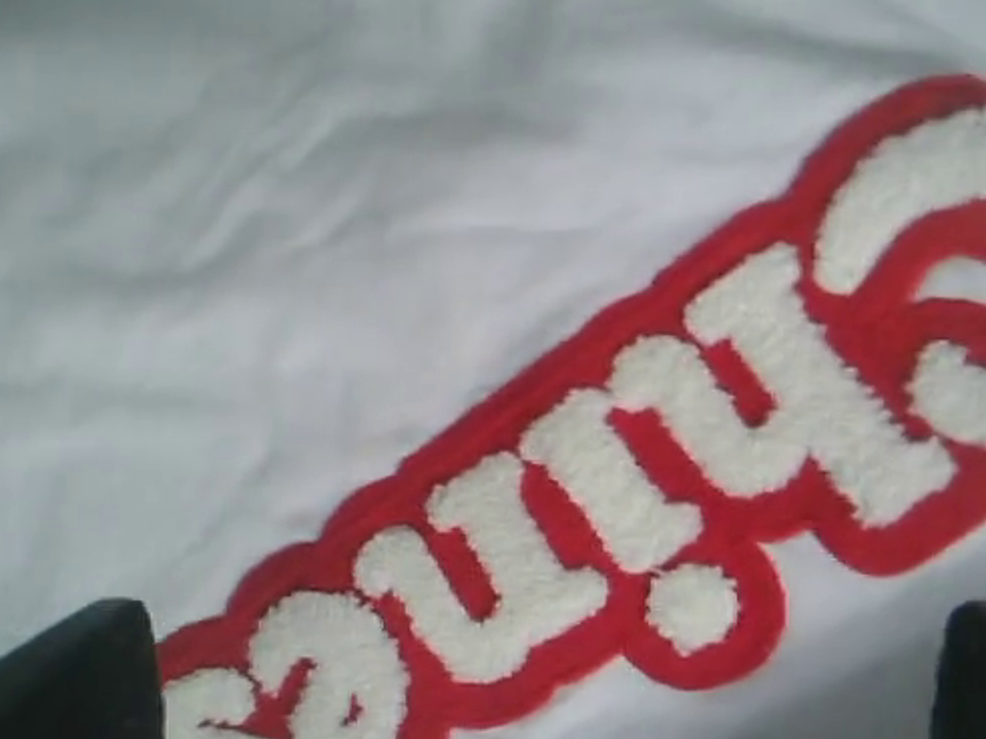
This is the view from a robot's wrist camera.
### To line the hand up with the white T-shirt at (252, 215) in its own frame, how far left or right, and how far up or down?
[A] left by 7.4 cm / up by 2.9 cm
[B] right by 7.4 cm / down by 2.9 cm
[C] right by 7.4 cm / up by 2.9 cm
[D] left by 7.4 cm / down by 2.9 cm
A

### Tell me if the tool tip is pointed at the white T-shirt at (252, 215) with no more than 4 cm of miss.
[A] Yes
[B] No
B

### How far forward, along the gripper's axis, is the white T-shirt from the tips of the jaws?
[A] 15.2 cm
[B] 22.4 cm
A

